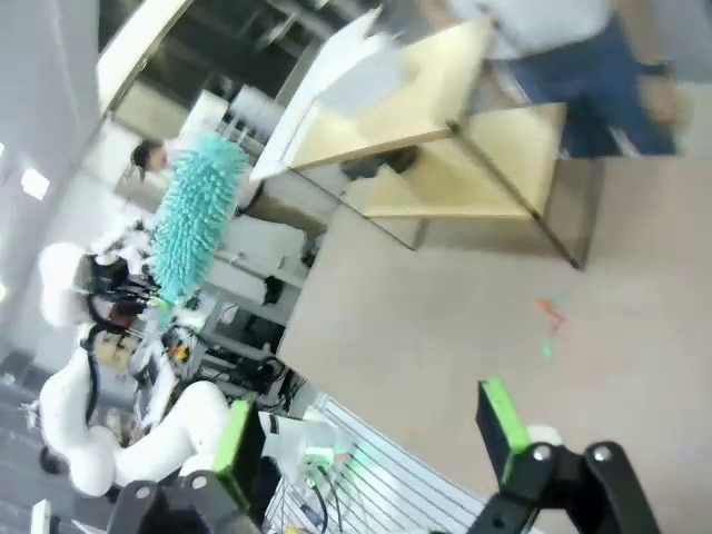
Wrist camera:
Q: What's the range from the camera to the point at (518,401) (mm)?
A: 558 mm
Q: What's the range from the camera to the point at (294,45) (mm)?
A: 5538 mm
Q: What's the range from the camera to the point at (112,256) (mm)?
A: 658 mm
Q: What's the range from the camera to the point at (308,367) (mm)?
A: 1020 mm
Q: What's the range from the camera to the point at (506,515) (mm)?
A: 77 mm
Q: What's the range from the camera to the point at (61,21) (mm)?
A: 1820 mm
